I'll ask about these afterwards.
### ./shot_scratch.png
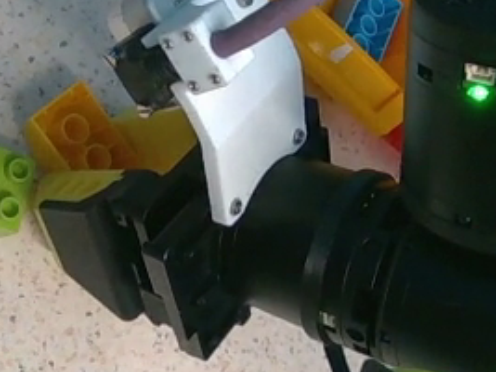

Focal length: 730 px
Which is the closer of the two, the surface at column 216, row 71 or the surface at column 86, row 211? The nearer one is the surface at column 216, row 71.
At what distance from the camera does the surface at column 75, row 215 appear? Maybe 25.1cm.
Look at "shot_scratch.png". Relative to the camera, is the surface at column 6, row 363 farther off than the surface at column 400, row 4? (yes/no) no
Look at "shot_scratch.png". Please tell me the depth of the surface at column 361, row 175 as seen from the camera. It's 23.8cm away.
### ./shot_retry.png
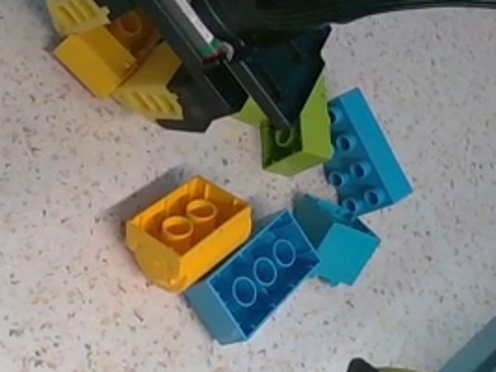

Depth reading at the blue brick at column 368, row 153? Maybe 39.2cm.
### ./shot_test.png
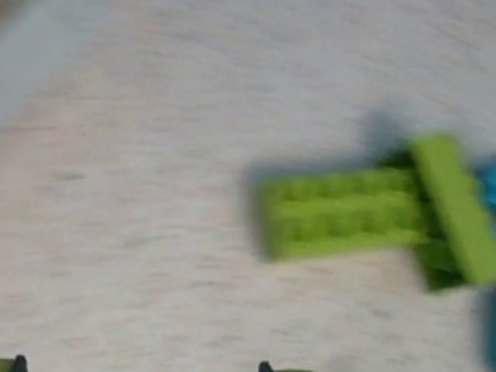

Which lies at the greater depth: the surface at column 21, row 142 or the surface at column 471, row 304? That's the surface at column 471, row 304.
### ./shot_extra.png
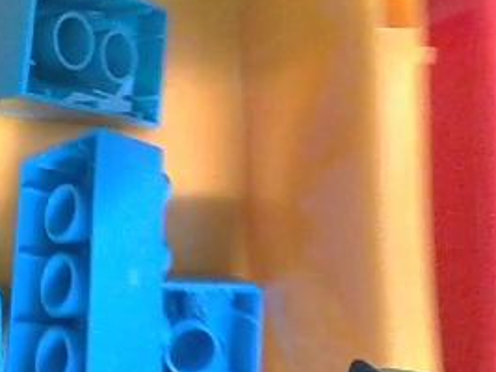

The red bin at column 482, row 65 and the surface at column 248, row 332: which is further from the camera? The surface at column 248, row 332.
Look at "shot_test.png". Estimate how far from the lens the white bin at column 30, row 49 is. I'd estimate 25.3cm.
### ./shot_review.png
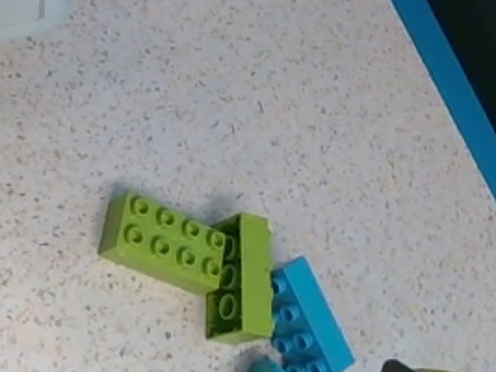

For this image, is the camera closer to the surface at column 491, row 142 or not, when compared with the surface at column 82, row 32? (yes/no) no
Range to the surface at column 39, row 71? 37.5cm.
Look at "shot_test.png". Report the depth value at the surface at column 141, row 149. The depth is 30.0cm.
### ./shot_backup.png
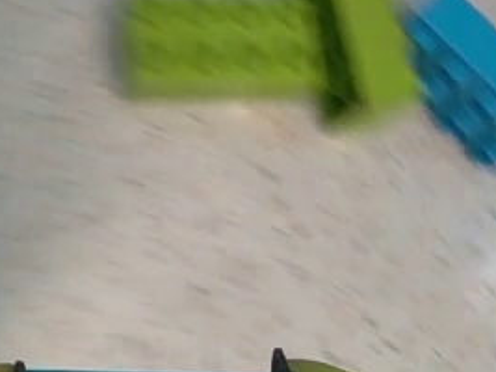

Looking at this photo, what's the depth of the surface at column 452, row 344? Its depth is about 25.6cm.
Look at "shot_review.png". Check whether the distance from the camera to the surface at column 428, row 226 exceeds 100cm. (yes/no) no
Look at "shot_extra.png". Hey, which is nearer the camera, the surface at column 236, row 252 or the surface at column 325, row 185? Should be the surface at column 325, row 185.
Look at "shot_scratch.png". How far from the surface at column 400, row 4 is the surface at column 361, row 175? It comes to 24.3cm.
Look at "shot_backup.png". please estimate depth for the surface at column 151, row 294 About 22.7cm.
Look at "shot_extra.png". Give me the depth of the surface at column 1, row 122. The depth is 17.9cm.
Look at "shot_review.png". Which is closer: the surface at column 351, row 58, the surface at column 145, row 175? The nearer one is the surface at column 145, row 175.
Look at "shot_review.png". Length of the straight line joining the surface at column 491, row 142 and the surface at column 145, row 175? 36.4cm or so.
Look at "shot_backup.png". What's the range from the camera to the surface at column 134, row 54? Estimated at 22.5cm.
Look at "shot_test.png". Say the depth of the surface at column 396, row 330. 32.0cm or so.
